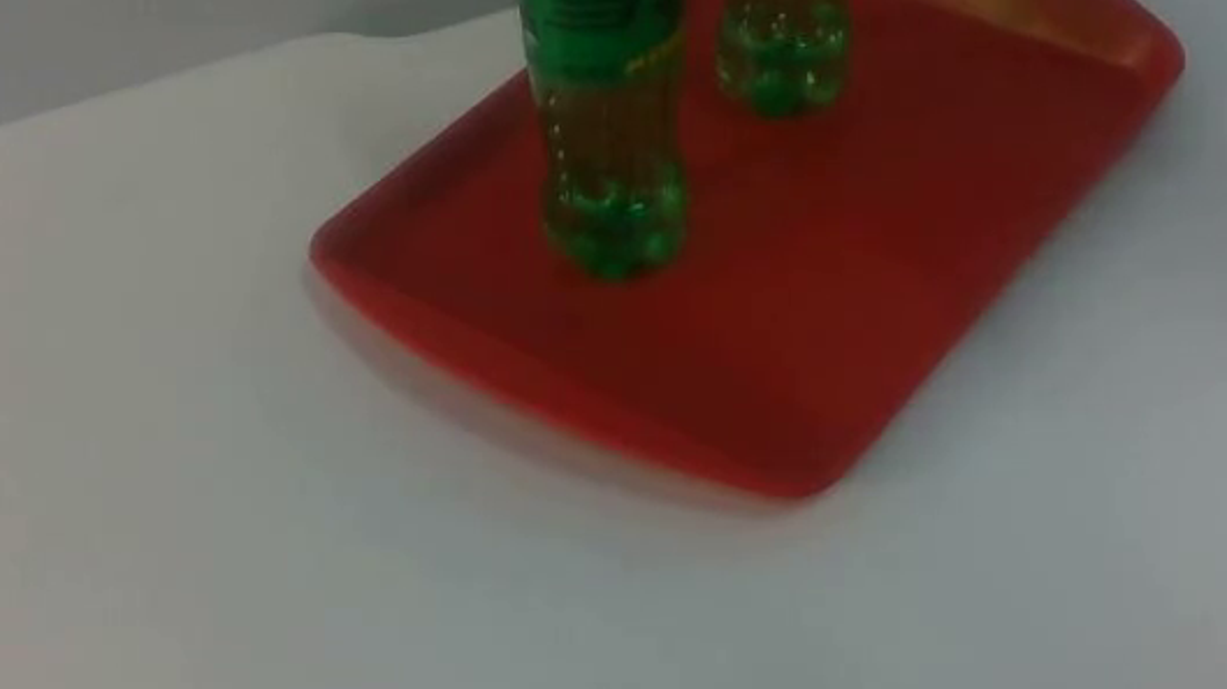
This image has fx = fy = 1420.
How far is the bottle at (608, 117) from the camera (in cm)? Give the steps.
Physical size ≈ 5.2 cm
Opposite edges: (540, 118), (675, 117)
Apparent size = √((675 - 540)² + (118 - 117)²) = 135 px
Distance from the camera = focal length × physical size / apparent size = 1420 × 5.2 / 135 = 54.7 cm
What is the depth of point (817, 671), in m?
0.472
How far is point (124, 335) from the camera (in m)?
0.591
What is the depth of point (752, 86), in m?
0.660
